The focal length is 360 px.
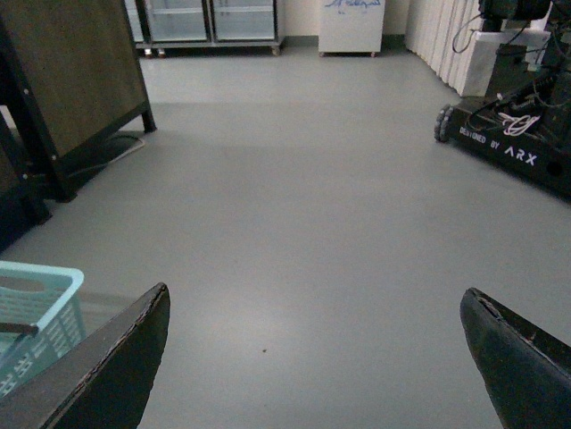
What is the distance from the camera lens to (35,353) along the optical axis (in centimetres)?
50.7

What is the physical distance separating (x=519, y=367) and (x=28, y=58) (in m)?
1.282

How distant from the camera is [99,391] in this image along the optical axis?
6.8 centimetres

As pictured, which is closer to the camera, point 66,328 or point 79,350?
point 79,350

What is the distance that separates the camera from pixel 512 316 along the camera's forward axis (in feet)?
0.278

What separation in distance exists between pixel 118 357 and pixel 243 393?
58.9 cm

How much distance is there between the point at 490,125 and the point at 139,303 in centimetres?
142.2

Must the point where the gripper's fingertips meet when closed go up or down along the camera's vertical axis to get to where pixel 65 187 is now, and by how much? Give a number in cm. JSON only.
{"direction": "up", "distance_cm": 12.4}

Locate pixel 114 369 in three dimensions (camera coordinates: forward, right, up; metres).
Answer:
(0.073, -0.035, -0.031)

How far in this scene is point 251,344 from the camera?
0.675 meters

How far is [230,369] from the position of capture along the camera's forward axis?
0.635 meters

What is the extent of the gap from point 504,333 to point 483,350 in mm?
10

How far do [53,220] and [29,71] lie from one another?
42.4 cm

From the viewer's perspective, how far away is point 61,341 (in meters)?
0.557

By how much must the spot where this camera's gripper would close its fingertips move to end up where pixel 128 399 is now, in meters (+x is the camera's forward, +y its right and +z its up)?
(-0.021, -0.043, -0.018)

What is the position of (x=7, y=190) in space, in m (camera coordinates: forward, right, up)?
(0.953, -0.754, 0.076)

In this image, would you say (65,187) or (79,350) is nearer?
(79,350)

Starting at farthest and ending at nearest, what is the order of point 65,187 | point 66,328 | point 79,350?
1. point 65,187
2. point 66,328
3. point 79,350

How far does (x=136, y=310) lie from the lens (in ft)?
0.275

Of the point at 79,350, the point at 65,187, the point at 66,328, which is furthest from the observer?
the point at 65,187

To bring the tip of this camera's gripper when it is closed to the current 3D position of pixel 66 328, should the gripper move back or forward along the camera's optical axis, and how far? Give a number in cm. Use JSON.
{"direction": "forward", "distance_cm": 46.4}

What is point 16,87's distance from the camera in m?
0.954

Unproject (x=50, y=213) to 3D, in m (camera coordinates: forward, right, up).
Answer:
(1.078, -0.721, 0.018)

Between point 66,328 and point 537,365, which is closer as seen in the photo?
point 537,365

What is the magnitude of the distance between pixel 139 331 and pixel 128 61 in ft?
5.492

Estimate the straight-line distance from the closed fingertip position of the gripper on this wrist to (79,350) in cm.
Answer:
5.8

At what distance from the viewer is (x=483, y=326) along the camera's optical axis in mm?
90
